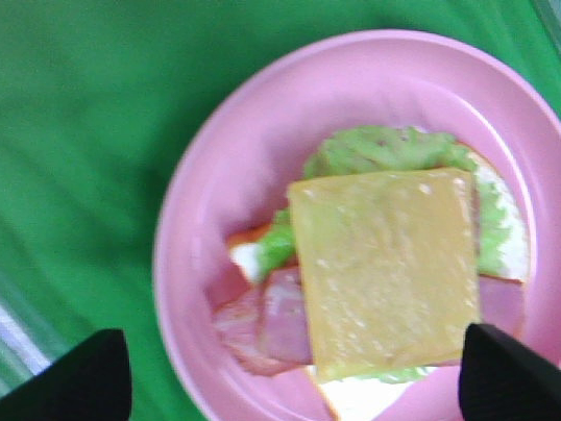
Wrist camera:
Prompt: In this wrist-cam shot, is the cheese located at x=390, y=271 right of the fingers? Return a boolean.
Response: True

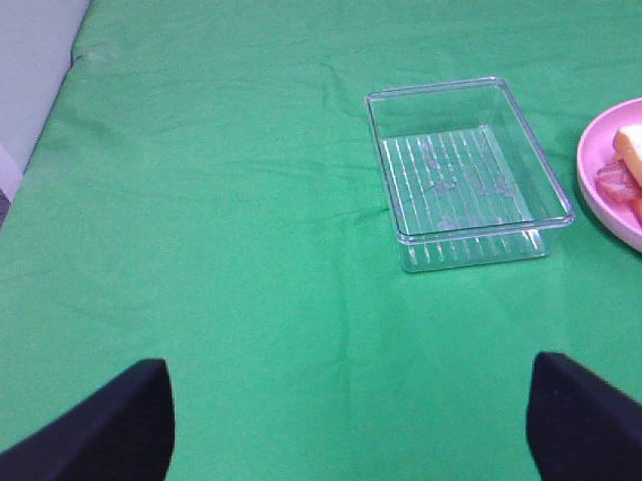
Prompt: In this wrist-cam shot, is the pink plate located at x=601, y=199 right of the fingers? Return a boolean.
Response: True

